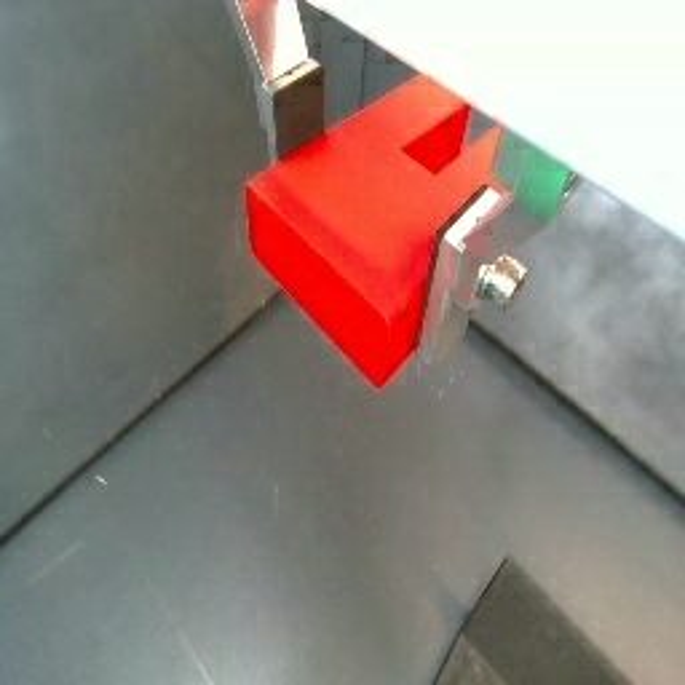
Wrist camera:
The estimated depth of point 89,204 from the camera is twenty-five centimetres.
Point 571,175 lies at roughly nine centimetres from the camera.
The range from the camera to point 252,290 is thirty-one centimetres.
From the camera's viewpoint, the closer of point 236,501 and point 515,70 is point 515,70.
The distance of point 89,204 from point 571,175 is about twenty-six centimetres.
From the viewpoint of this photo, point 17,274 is twenty-three centimetres away.
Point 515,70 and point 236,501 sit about twenty-three centimetres from each other.
